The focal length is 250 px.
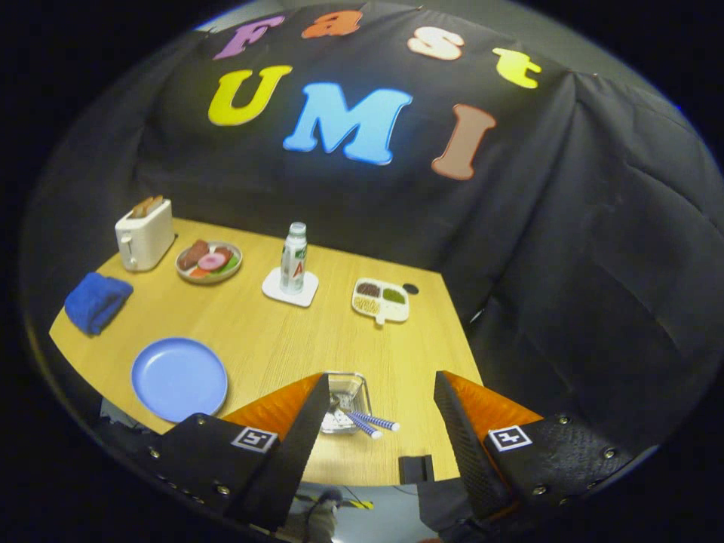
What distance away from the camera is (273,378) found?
1.335ft

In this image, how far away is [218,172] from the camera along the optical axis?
71.8cm

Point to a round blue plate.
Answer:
[178, 377]

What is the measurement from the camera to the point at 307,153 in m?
0.676

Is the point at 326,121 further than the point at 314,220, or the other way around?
the point at 314,220

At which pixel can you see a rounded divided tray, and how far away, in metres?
(381, 299), 0.673 metres

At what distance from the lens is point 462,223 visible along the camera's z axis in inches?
30.36

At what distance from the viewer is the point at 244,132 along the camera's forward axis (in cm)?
63.1

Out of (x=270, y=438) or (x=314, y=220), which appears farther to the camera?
(x=314, y=220)

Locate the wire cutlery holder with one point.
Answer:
(348,402)

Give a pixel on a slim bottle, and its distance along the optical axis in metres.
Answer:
[294,257], 0.567 metres

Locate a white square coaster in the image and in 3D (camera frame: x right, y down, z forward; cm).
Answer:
(302, 296), at (-15.6, 7.2, 63.2)

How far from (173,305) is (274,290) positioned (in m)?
0.286

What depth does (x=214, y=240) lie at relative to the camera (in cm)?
77.6

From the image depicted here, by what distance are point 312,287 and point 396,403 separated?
0.404 meters

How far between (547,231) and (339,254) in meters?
0.735

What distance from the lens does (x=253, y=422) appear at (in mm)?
77

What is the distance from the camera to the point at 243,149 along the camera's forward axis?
0.669 metres

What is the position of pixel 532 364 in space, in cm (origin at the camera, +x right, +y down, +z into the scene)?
(55.1, 34.7, 61.1)

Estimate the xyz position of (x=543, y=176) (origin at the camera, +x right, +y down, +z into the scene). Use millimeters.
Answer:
(571, -366, 581)

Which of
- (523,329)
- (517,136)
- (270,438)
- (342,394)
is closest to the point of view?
(270,438)

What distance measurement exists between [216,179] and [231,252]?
1.135 ft

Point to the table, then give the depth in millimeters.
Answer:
(289, 339), 505 millimeters
